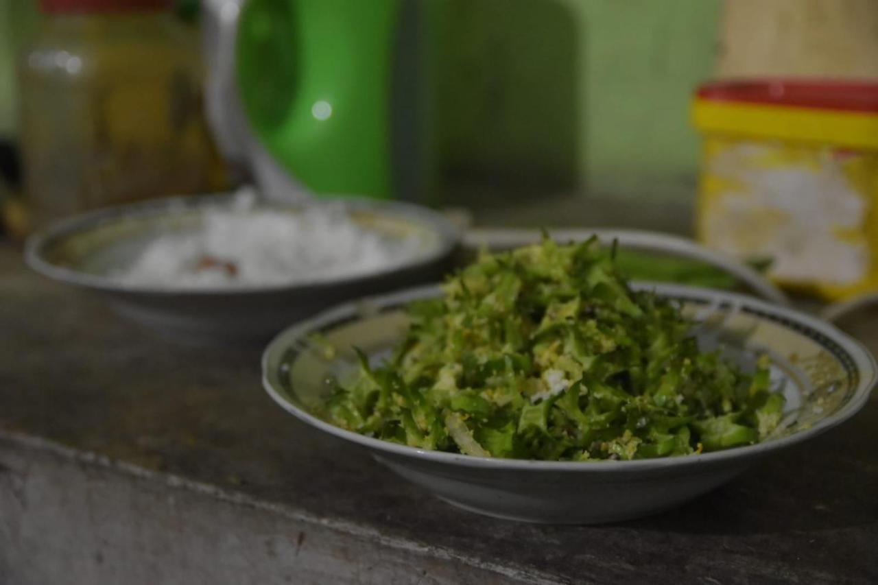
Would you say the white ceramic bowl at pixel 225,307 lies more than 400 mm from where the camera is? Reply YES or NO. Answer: YES
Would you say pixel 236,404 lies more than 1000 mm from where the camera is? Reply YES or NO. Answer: NO
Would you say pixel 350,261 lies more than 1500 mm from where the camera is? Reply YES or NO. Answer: NO
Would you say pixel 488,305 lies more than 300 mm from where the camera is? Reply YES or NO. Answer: YES
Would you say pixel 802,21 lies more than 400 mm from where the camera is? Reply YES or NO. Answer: YES
